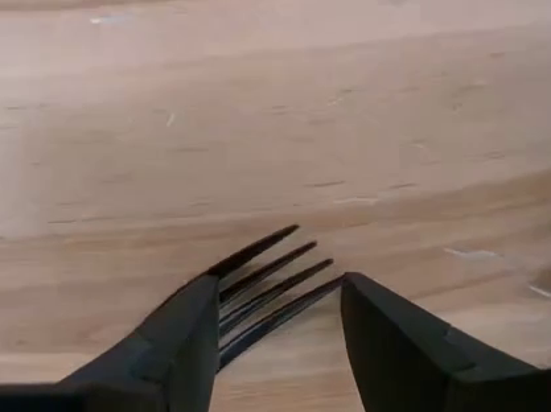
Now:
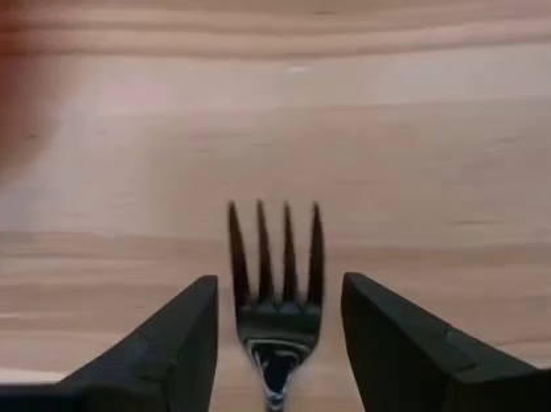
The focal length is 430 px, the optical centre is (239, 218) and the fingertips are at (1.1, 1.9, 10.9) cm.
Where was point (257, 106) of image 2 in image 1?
[78, 69]
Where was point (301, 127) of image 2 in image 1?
[137, 90]
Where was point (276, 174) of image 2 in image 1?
[124, 149]
